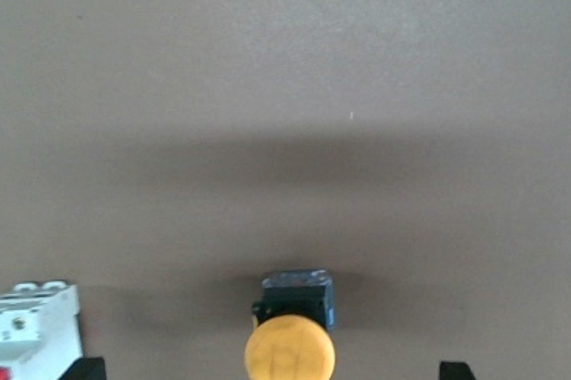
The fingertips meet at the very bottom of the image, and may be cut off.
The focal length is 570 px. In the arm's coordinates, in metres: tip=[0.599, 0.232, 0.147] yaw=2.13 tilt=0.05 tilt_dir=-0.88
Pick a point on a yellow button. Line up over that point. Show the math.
Yellow button: pixel (290, 351)
Where the gripper would land: (307, 244)
Gap right in the image ≈ -0.004 m
Gap up in the image ≈ -0.028 m
Image right, in the arm's axes = (cos(yaw), sin(yaw)) = (cos(2.13), sin(2.13)) = (-0.531, 0.848)
Image up, in the arm's axes = (-sin(yaw), cos(yaw)) = (-0.848, -0.531)
Move = gap right · image right + gap up · image up = -0.004 · (-0.531, 0.848) + (-0.028) · (-0.848, -0.531) = (0.026, 0.011) m
New position = tip + move = (0.599, 0.232) + (0.026, 0.011) = (0.625, 0.243) m
Length of the move = √(0.026² + 0.011²) = 0.028 m
Lined up before moving (within 0.02 m)? 0.028 ≥ 0.02, so no
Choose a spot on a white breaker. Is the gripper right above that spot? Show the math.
White breaker: pixel (25, 329)
Where the gripper would land: (307, 244)
Gap right in the image ≈ -0.141 m
Gap up in the image ≈ -0.033 m
Image right, in the arm's axes = (cos(yaw), sin(yaw)) = (cos(2.13), sin(2.13)) = (-0.531, 0.848)
Image up, in the arm's axes = (-sin(yaw), cos(yaw)) = (-0.848, -0.531)
Move = gap right · image right + gap up · image up = -0.141 · (-0.531, 0.848) + (-0.033) · (-0.848, -0.531) = (0.103, -0.102) m
New position = tip + move = (0.599, 0.232) + (0.103, -0.102) = (0.702, 0.130) m
Length of the move = √(0.103² + (-0.102)²) = 0.145 m
Lined up (within 0.02 m)? 0.145 ≥ 0.02, so no
